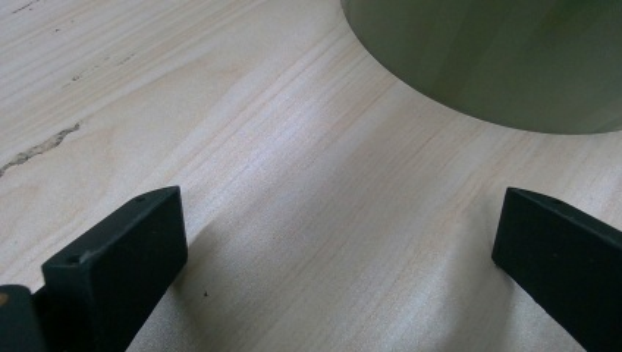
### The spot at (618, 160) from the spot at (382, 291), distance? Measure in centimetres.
9.9

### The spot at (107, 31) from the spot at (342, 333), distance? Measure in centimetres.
15.6

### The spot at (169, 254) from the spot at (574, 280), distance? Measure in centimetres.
8.9

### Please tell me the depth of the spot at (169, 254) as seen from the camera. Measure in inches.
3.0

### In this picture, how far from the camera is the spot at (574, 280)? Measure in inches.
2.6

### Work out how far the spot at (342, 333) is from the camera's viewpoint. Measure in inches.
3.5

